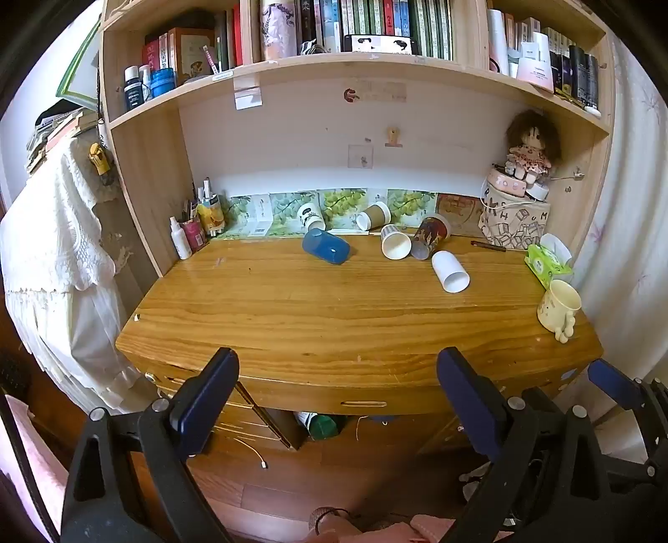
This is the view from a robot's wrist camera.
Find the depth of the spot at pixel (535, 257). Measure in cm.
51.9 centimetres
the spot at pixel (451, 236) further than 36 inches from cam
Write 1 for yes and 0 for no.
0
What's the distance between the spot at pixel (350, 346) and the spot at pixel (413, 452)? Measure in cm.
76.5 centimetres
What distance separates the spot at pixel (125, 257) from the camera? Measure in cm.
51.9 centimetres
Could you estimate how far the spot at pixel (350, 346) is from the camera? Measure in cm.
42.6 centimetres
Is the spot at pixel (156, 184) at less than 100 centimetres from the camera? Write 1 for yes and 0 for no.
1
